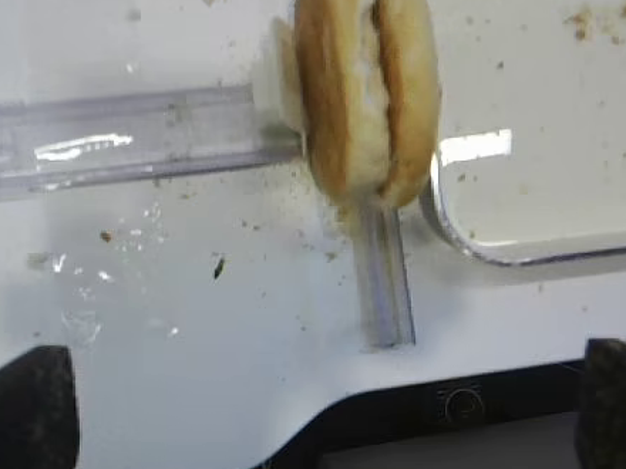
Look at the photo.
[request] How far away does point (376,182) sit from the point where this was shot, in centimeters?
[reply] The camera is 23.6 cm from point (376,182).
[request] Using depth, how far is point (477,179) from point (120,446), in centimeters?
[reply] 18.5 cm or so.
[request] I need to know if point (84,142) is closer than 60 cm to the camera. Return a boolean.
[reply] true
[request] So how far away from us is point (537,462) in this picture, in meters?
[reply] Close to 0.613 m.
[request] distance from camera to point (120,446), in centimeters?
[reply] Point (120,446) sits about 28.1 cm away.
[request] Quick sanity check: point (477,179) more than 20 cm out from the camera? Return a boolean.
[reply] true
